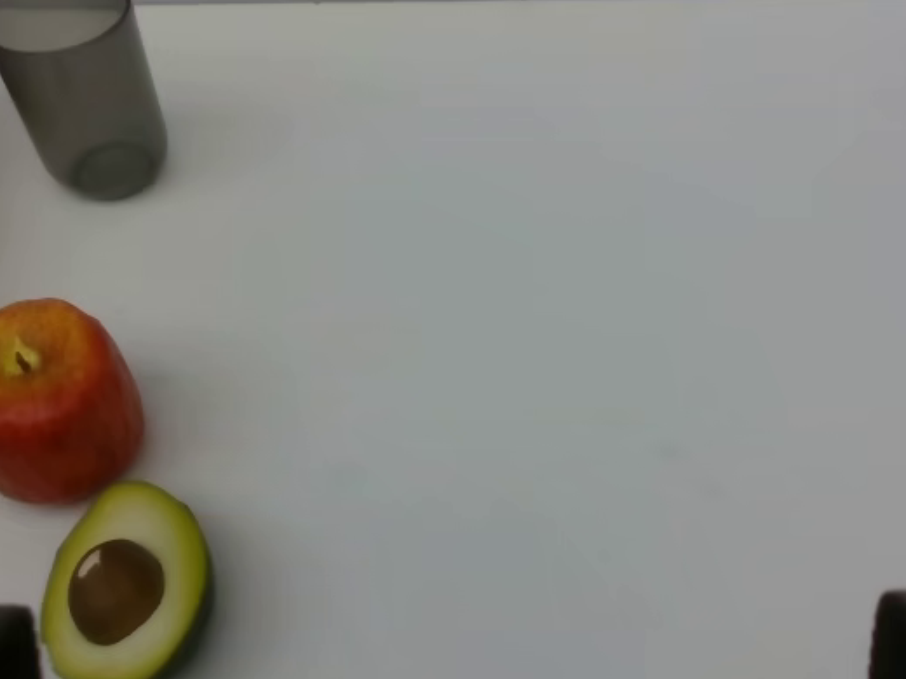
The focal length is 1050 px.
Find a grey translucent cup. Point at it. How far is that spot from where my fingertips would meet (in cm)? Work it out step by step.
Where the fingertips would meet: at (459, 656), depth ≈ 12.0 cm
Grey translucent cup: at (79, 100), depth ≈ 50.4 cm
Forward = object depth - fingertip depth = 50.4 - 12.0 = 38.4 cm
Right of the fingertips ≈ -16.6 cm
Down from the fingertips ≈ -16.7 cm
Distance = √(forward² + right² + down²) = √(38.4² + (-16.6)² + (-16.7)²) = 45.0 cm
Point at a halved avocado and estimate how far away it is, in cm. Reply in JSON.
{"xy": [126, 591], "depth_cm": 36.7}
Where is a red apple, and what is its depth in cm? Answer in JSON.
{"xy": [39, 399], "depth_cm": 39.4}
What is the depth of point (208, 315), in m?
0.510
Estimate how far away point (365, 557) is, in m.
0.426
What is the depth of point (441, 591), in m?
0.416
